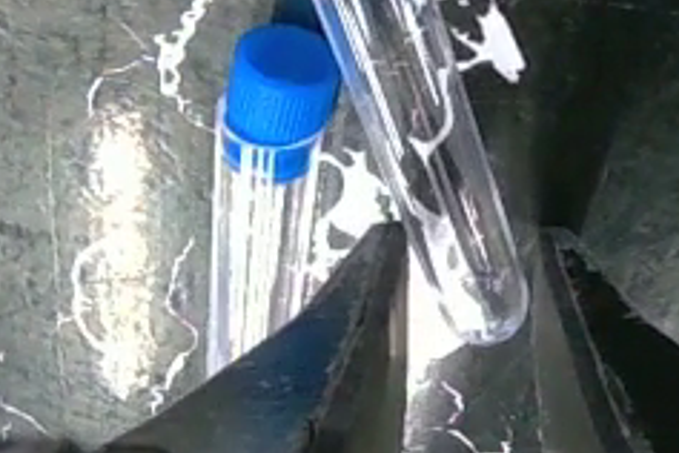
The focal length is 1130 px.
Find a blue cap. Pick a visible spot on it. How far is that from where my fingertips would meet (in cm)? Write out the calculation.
Where the fingertips would meet: pixel (467, 245), depth: about 14.9 cm
Blue cap: pixel (282, 78), depth: about 12.9 cm
Forward = object depth - fingertip depth = 12.9 - 14.9 = -2.0 cm
Right of the fingertips: about -2.1 cm
Down from the fingertips: about -2.2 cm
Total distance = sqrt(forward^2 + right^2 + down^2) = sqrt((-2.0)^2 + (-2.1)^2 + (-2.2)^2) = 3.6 cm
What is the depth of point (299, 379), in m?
0.090
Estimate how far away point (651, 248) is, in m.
0.147
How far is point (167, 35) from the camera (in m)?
0.140
